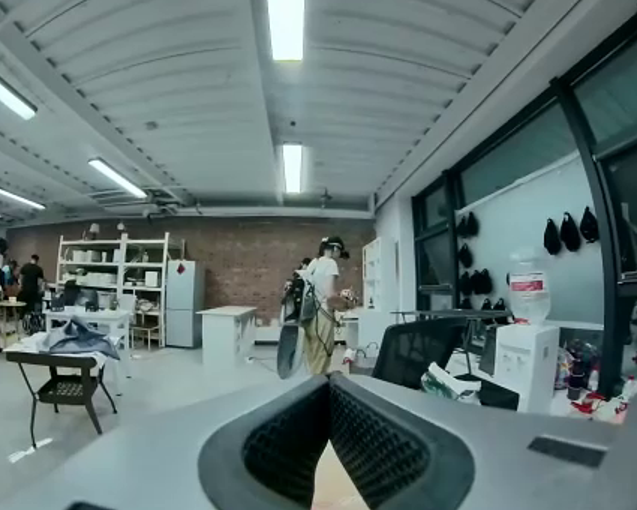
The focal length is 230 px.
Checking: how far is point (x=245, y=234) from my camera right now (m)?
5.25 meters.
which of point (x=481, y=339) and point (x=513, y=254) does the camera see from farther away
Point (x=481, y=339).
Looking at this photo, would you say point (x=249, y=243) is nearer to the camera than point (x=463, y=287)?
No.
